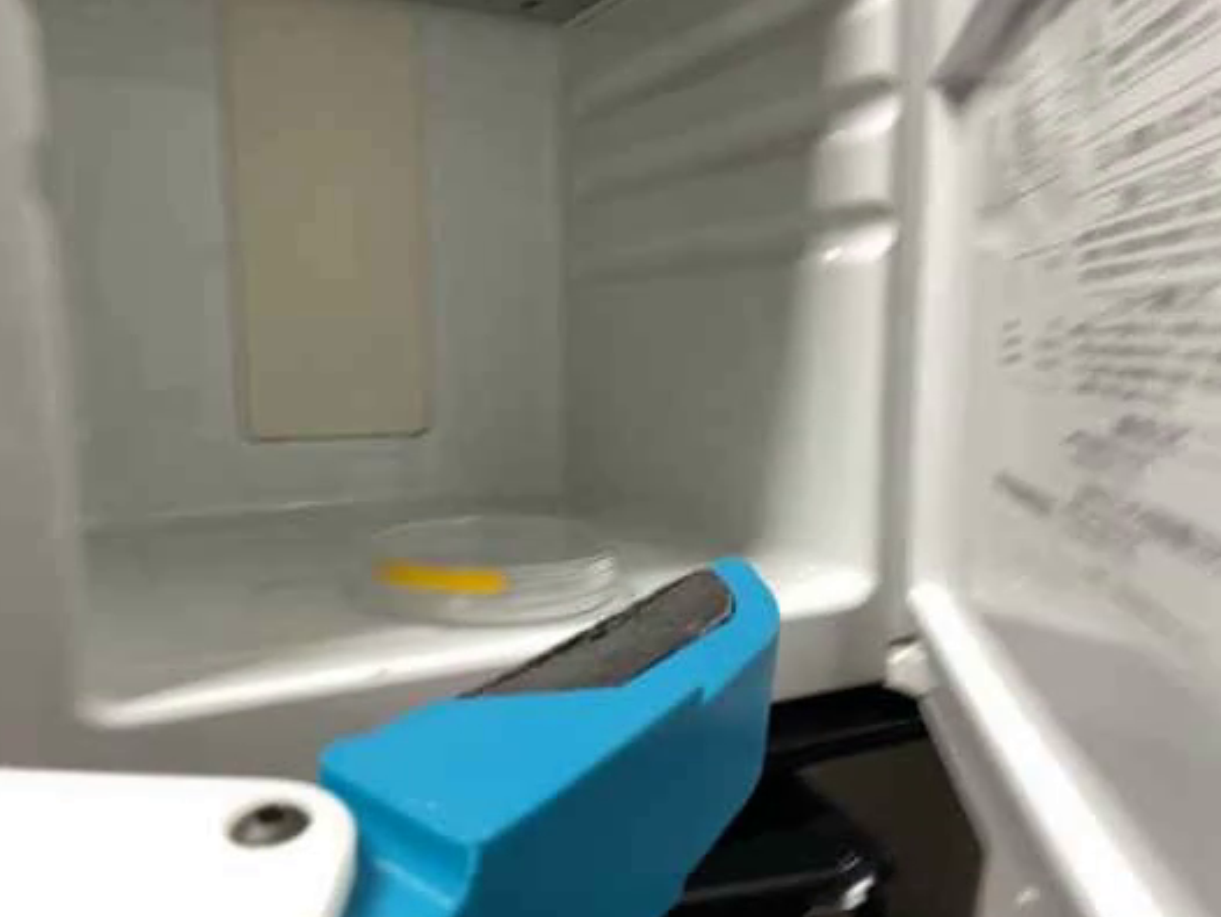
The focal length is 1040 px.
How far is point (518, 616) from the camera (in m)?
0.330
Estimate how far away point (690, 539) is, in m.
0.479
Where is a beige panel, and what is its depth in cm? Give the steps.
Position in the image: (323, 210)
Edges: (227, 210), (422, 206)
Size in the image = sqrt((422 - 227)^2 + (210 - 206)^2) = 195 px
Physical size: about 9.5 cm
Distance from the camera = focal length * physical size / size in the image = 1040 * 9.5 / 195 = 50.7 cm
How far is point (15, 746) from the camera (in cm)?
24.8
